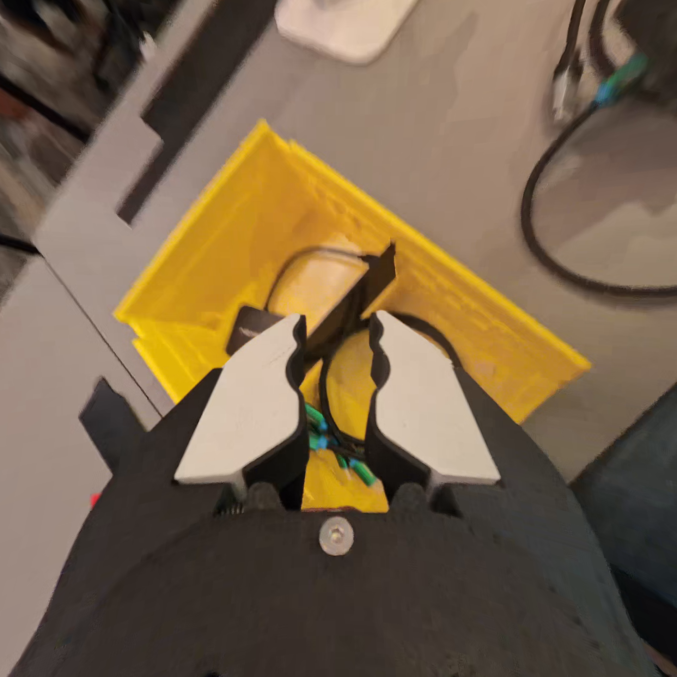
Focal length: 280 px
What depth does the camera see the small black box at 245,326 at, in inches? 12.4 in
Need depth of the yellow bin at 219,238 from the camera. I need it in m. 0.267 m
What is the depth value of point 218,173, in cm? 37.1 cm
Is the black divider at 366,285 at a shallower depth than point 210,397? no
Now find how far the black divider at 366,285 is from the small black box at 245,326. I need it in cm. 15.3 cm
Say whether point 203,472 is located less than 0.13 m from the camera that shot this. yes
